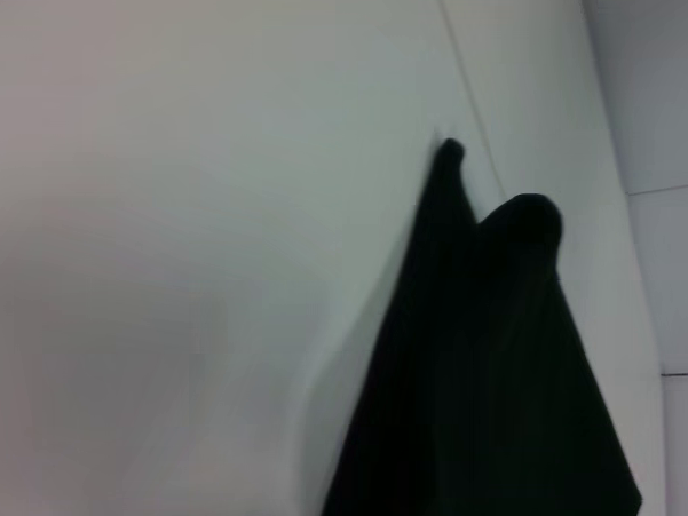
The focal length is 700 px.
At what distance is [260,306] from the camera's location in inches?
7.42

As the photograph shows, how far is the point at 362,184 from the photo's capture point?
25.7 centimetres

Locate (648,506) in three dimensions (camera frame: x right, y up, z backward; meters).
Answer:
(0.371, -0.303, -0.863)

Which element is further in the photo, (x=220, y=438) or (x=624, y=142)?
(x=624, y=142)

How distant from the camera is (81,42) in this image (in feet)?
0.471

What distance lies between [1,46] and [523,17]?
0.502 metres

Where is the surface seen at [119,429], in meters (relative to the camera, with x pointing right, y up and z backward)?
(-0.045, -0.034, -0.139)

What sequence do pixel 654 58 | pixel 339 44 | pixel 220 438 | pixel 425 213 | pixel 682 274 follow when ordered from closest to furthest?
1. pixel 220 438
2. pixel 339 44
3. pixel 425 213
4. pixel 654 58
5. pixel 682 274

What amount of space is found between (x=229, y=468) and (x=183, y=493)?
17mm

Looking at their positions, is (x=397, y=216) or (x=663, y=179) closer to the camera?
(x=397, y=216)

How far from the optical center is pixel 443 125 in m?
0.351

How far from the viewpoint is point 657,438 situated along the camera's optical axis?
1.024 meters

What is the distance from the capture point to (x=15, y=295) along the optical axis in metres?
0.122

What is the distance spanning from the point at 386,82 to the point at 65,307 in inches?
7.57

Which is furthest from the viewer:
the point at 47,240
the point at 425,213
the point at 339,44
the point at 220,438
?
the point at 425,213

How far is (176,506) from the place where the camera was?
15.1 centimetres

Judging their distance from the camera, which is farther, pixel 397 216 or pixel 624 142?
pixel 624 142

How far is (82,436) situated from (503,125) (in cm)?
38.0

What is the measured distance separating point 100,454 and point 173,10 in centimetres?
10.6

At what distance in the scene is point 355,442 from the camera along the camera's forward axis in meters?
0.227

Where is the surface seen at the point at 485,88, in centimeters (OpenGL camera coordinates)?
(8.6, 10.3, -43.0)

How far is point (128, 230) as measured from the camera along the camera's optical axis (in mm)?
148

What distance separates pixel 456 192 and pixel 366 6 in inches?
4.00
